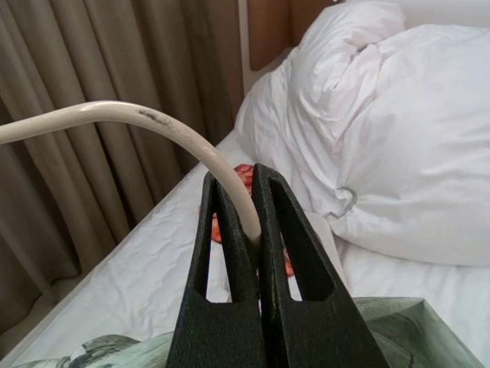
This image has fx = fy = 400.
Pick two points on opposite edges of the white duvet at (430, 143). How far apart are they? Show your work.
Real size ≈ 58.2 cm
Endpoints: (411, 258), (451, 25)
Apparent size = √((451 - 411)² + (258 - 25)²) = 236 px
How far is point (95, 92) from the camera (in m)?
1.69
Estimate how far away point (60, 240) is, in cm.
186.9
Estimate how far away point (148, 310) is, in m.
0.99
